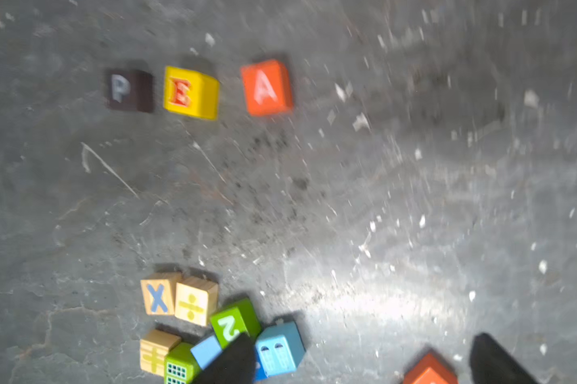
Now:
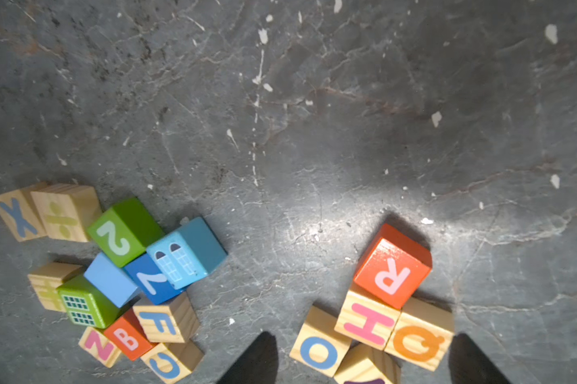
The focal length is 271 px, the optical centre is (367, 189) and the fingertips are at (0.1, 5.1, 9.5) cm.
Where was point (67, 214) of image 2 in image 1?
[199, 304]
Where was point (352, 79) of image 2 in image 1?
[422, 260]
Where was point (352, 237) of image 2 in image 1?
[402, 358]
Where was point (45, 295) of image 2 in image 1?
[148, 358]
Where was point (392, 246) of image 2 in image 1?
[435, 374]
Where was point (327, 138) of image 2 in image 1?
[398, 290]
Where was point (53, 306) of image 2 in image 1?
[149, 368]
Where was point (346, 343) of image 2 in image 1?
out of view
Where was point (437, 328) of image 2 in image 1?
out of view
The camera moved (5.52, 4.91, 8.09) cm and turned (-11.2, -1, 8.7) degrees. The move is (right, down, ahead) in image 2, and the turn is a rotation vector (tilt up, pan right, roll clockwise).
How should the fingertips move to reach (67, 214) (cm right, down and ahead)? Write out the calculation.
In image 1: (199, 304)
Lens distortion: small
Without the rotation = (199, 304) rotated by (11.2, 1, -8.7) degrees = (230, 266)
Shift in x = 230 - 67 = 163 px
Pixels from centre = 230 - 367 = -137 px
Depth = (focal length * move right - pixels from centre * move ahead) / shift = (271 * 5.52 - (-137) * 8.09) / 163 = (1495.92 - (-1108.33)) / 163 = 2604.25 / 163 = 16.0 cm
Right of the camera = (x - centre x) * depth / focal length = (67 - 367) * 16.0 / 271 = -17.7 cm
Down from the camera = (y - centre y) * depth / focal length = (214 - 189) * 16.0 / 271 = 1.5 cm
Offset = (right, down, depth) - fingertips = (-17.7, 1.5, 16.0) - (0.1, 5.1, 9.5) = (-17.8, -3.6, 6.5) cm
Between the fingers? no
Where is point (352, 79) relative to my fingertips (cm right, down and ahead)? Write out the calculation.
In image 1: (422, 260)
Lens distortion: small, but non-square pixels can throw off triangulation
Estimated depth ≈ 12.3 cm
Right of the camera ≈ -0.7 cm
Down from the camera ≈ -4.7 cm
Offset = (right, down, depth) - fingertips = (-0.7, -4.7, 12.3) - (0.1, 5.1, 9.5) = (-0.8, -9.8, 2.8) cm
Between the fingers? no
